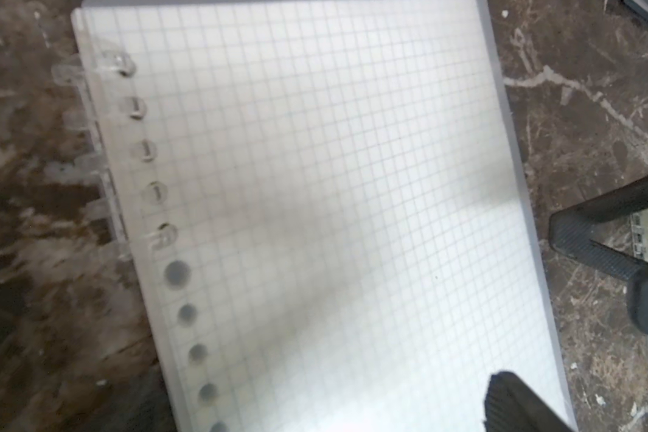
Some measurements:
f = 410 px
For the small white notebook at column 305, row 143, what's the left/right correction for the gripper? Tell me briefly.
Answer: Approximately 0.5 cm left.
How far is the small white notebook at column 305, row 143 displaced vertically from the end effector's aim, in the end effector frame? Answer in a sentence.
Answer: Move 3.5 cm up.
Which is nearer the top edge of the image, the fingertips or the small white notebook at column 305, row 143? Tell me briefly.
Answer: The small white notebook at column 305, row 143 is closer to the top edge than the fingertips.
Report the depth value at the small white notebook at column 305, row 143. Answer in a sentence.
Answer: The small white notebook at column 305, row 143 sits about 12.7 cm away.
